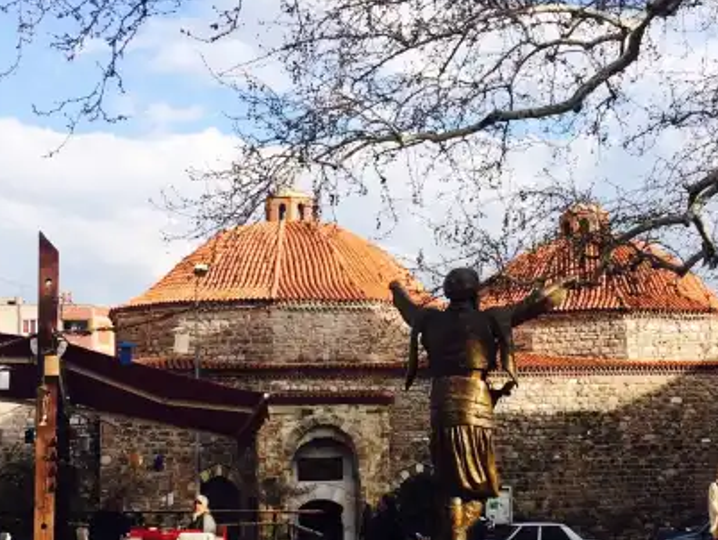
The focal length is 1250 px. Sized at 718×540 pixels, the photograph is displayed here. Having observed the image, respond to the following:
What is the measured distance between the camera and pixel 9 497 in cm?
2814

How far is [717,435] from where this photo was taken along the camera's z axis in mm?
29561

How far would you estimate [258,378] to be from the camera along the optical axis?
28540 mm

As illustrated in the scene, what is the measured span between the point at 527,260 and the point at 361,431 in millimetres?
16695

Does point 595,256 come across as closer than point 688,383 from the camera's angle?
Yes

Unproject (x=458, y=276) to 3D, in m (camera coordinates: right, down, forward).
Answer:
(0.61, 0.04, 7.74)

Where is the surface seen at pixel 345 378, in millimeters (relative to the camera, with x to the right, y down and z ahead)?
(-304, 2459, 28541)

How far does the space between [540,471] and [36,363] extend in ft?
63.0

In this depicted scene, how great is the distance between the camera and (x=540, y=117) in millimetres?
10555

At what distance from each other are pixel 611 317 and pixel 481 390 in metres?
23.0

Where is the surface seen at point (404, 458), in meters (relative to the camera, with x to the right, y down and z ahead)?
(1.04, 4.30, 28.50)

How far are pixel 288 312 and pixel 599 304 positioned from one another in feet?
25.1

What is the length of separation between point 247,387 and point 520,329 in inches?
308

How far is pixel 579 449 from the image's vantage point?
29230mm

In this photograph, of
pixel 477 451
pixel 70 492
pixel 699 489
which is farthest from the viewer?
pixel 699 489

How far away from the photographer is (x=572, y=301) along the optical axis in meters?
31.5

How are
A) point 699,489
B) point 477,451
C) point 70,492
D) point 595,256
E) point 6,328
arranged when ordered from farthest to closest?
point 6,328 → point 699,489 → point 70,492 → point 595,256 → point 477,451

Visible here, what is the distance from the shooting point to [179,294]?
1236 inches

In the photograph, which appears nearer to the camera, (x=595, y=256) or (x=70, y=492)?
(x=595, y=256)

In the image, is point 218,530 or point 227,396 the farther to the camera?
point 218,530

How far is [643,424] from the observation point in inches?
1159

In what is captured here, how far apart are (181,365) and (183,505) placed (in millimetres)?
3154

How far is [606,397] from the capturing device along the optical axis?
1160 inches
